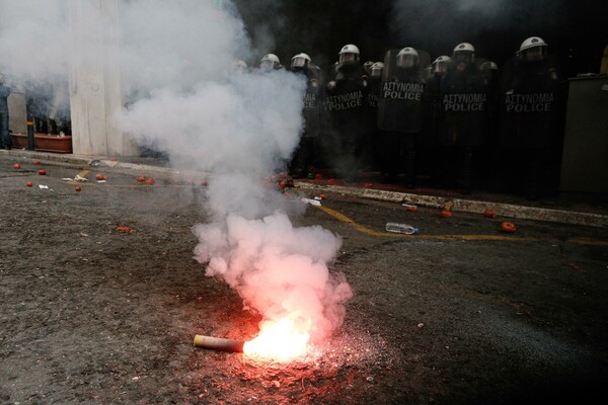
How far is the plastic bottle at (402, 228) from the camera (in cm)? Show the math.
Endpoints: (384, 226), (419, 230)
Physical size ≈ 39.8 cm
Apparent size = sqrt((419 - 384)^2 + (230 - 226)^2) = 35 px
Focal length ≈ 420 px
Depth = focal length * physical size / apparent size = 420 * 39.8 / 35 = 477.6 cm
